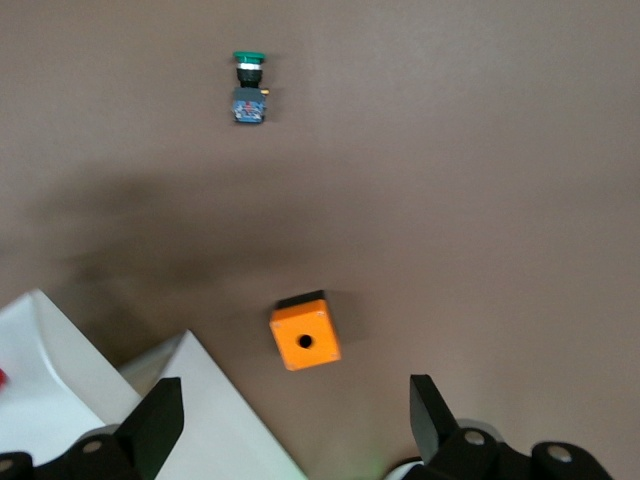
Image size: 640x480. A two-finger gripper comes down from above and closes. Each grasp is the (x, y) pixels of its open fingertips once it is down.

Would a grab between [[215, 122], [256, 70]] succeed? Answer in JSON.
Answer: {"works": false, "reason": "finger_hits_object"}

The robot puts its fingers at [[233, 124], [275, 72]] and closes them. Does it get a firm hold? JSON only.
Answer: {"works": true}

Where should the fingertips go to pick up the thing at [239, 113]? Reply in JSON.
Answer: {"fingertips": [[228, 87], [277, 89]]}

